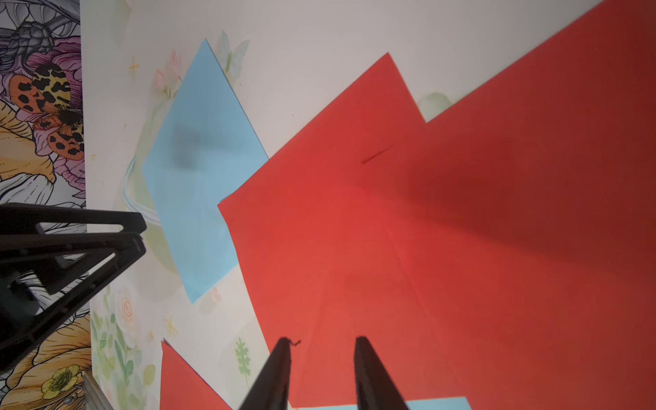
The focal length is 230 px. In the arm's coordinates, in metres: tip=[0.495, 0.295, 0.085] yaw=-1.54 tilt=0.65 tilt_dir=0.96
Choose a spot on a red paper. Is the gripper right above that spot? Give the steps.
Red paper: pixel (185, 392)
Spot straight below the gripper: (380, 282)
Offset right in the picture ≈ -0.264 m
Offset up in the picture ≈ -0.197 m
Picture right, in the arm's axes = (cos(yaw), sin(yaw)) = (cos(-1.54), sin(-1.54)) = (0.031, -1.000)
Picture up, in the arm's axes = (-sin(yaw), cos(yaw)) = (1.000, 0.031)
Move = offset right × picture right + offset up × picture up = -0.264 × (0.031, -1.000) + (-0.197) × (1.000, 0.031) = (-0.205, 0.258) m
New position = tip + move = (0.495, 0.295) + (-0.205, 0.258) = (0.290, 0.553) m
Distance to move = √((-0.205)² + 0.258²) = 0.330 m
Lined up (within 0.02 m)? 0.330 ≥ 0.02, so no
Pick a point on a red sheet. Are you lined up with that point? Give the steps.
Red sheet: pixel (472, 246)
Spot straight below the gripper: (380, 282)
Offset right in the picture ≈ 0.053 m
Offset up in the picture ≈ 0.029 m
Picture right, in the arm's axes = (cos(yaw), sin(yaw)) = (cos(-1.54), sin(-1.54)) = (0.031, -1.000)
Picture up, in the arm's axes = (-sin(yaw), cos(yaw)) = (1.000, 0.031)
Move = offset right × picture right + offset up × picture up = 0.053 × (0.031, -1.000) + 0.029 × (1.000, 0.031) = (0.031, -0.052) m
New position = tip + move = (0.495, 0.295) + (0.031, -0.052) = (0.526, 0.243) m
Distance to move = √(0.031² + (-0.052)²) = 0.061 m
Lined up (within 0.02 m)? 0.061 ≥ 0.02, so no
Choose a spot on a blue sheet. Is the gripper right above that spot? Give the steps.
Blue sheet: pixel (208, 152)
Spot straight below the gripper: (380, 282)
Offset right in the picture ≈ -0.190 m
Offset up in the picture ≈ 0.097 m
Picture right, in the arm's axes = (cos(yaw), sin(yaw)) = (cos(-1.54), sin(-1.54)) = (0.031, -1.000)
Picture up, in the arm's axes = (-sin(yaw), cos(yaw)) = (1.000, 0.031)
Move = offset right × picture right + offset up × picture up = -0.190 × (0.031, -1.000) + 0.097 × (1.000, 0.031) = (0.091, 0.193) m
New position = tip + move = (0.495, 0.295) + (0.091, 0.193) = (0.586, 0.488) m
Distance to move = √(0.091² + 0.193²) = 0.213 m
Lined up (within 0.02 m)? 0.213 ≥ 0.02, so no
